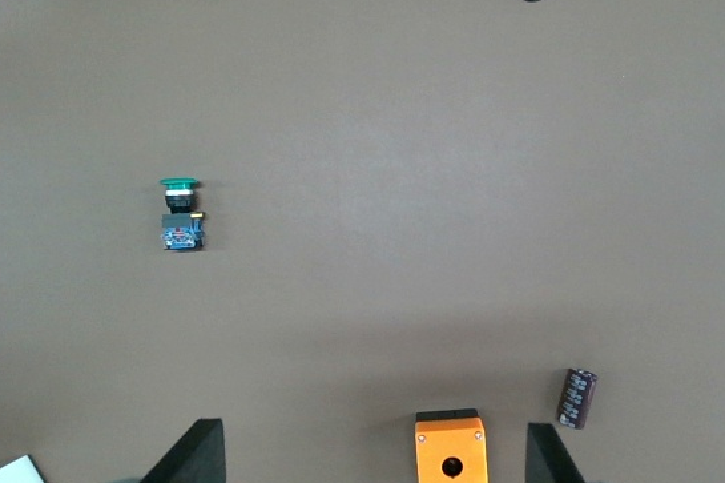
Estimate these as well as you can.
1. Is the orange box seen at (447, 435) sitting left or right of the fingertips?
For the orange box seen at (447, 435), it's right.
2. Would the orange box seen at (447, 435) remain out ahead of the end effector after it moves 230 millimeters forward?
yes
